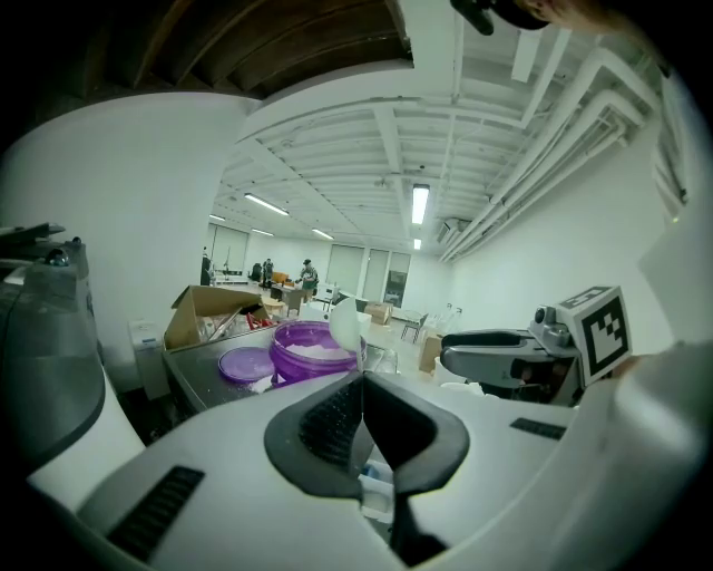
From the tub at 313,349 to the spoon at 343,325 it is 0.25 meters.
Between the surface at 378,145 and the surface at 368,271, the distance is 3.74 meters.
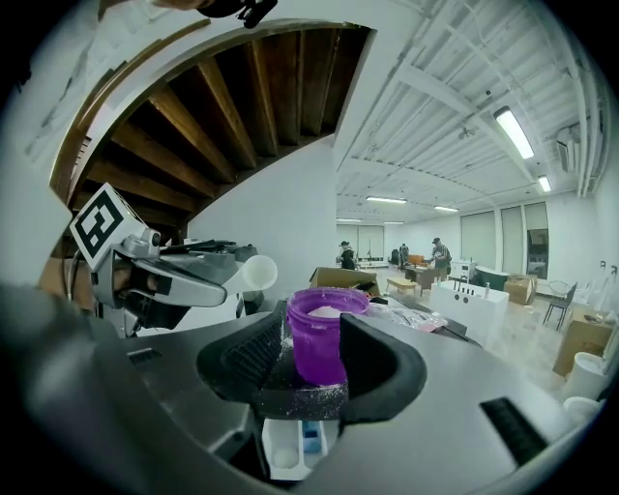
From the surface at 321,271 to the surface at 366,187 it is 3.14 meters.
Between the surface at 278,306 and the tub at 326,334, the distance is 0.46 meters.
